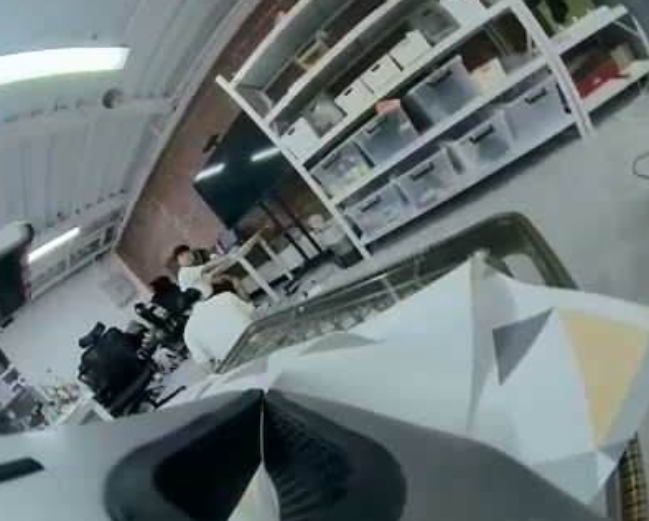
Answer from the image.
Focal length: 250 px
Q1. Please report the distance between the lens and the spot at pixel (378,197).
A1. about 1.83 metres

Q2. Depth of the spot at pixel (233,145) from the viewer?
A2. about 2.15 metres

Q3. camera to the spot at pixel (111,134) distance pls
A3. about 2.10 metres

Q4. Next: the spot at pixel (114,398) or the spot at pixel (498,231), which is closer to the camera?
A4. the spot at pixel (498,231)

Q5. Estimate depth: the spot at pixel (297,154).
A5. about 1.88 metres

